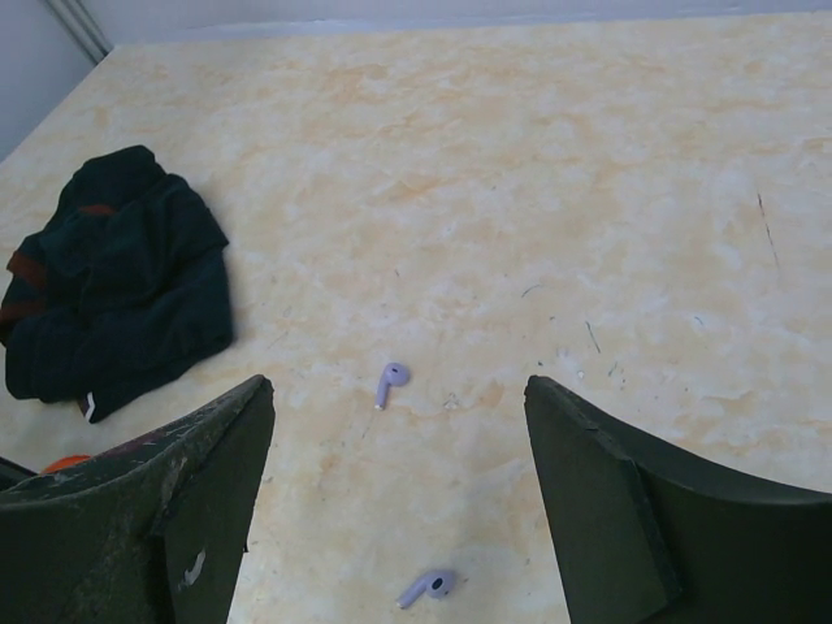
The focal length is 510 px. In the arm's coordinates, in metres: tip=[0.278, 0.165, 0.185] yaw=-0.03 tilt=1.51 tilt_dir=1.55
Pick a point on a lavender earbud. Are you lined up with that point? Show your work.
Lavender earbud: pixel (397, 376)
Going straight down, the gripper lands at: (475, 528)
Offset right in the image ≈ -0.044 m
Offset up in the image ≈ 0.097 m
Image right, in the arm's axes = (cos(yaw), sin(yaw)) = (cos(-0.03), sin(-0.03)) = (1.000, -0.030)
Image up, in the arm's axes = (-sin(yaw), cos(yaw)) = (0.030, 1.000)
Move = offset right × image right + offset up × image up = -0.044 × (1.000, -0.030) + 0.097 × (0.030, 1.000) = (-0.041, 0.098) m
Goal = tip + move = (0.278, 0.165) + (-0.041, 0.098) = (0.237, 0.263) m
Distance to move = √((-0.041)² + 0.098²) = 0.106 m
Lined up (within 0.02 m)? 0.106 ≥ 0.02, so no
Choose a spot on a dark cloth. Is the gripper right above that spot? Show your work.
Dark cloth: pixel (117, 302)
Going straight down, the gripper lands at: (475, 528)
Offset right in the image ≈ -0.255 m
Offset up in the image ≈ 0.165 m
Image right, in the arm's axes = (cos(yaw), sin(yaw)) = (cos(-0.03), sin(-0.03)) = (1.000, -0.030)
Image up, in the arm's axes = (-sin(yaw), cos(yaw)) = (0.030, 1.000)
Move = offset right × image right + offset up × image up = -0.255 × (1.000, -0.030) + 0.165 × (0.030, 1.000) = (-0.250, 0.173) m
Goal = tip + move = (0.278, 0.165) + (-0.250, 0.173) = (0.028, 0.338) m
Distance to move = √((-0.250)² + 0.173²) = 0.304 m
Lined up (within 0.02 m)? 0.304 ≥ 0.02, so no
